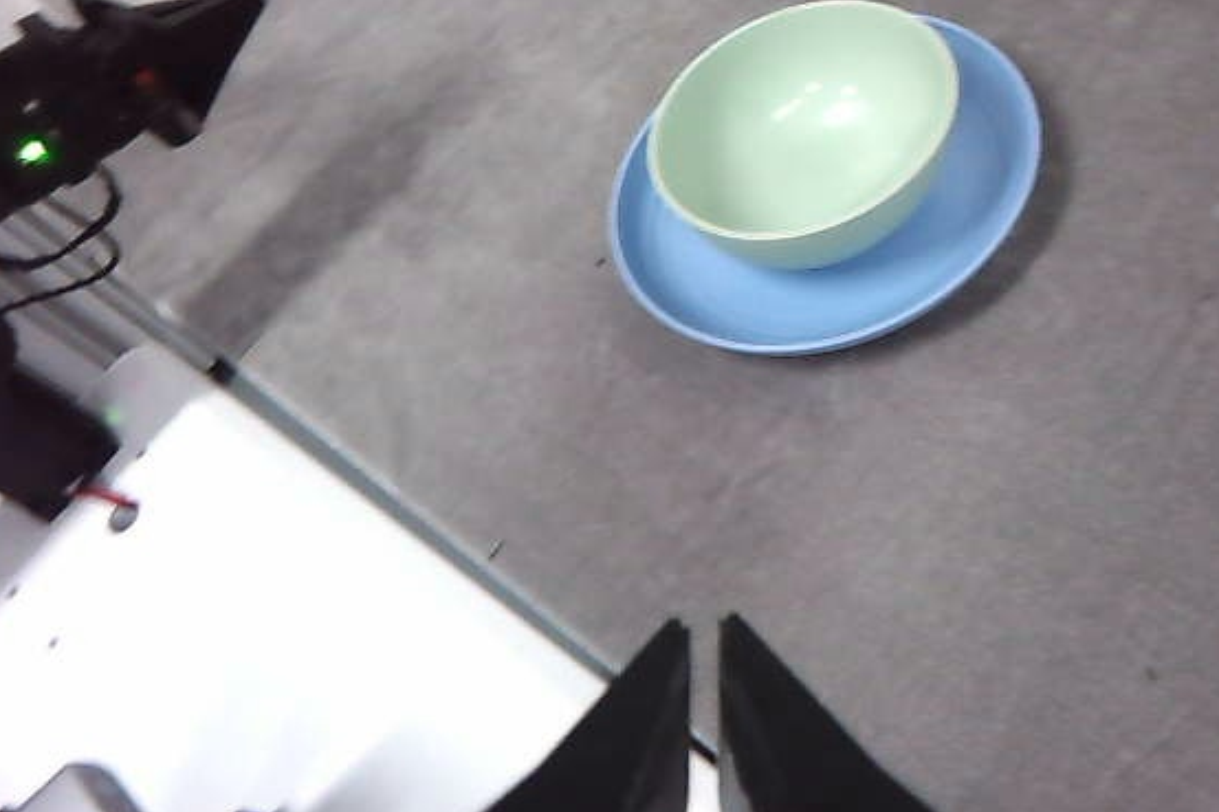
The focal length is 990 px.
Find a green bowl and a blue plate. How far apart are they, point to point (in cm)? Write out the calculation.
Green bowl: at (797, 139), depth ≈ 48.3 cm
Blue plate: at (729, 304), depth ≈ 46.1 cm
Offset across the image ≈ 8.9 cm
Depth offset = 48.3 − 46.1 = 2.2 cm
Distance = √(offset across the image² + depth offset²) = √(8.9² + 2.2²) = 9.2 cm
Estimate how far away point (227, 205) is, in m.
0.62
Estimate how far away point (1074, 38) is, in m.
0.48
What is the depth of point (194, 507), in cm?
50.6
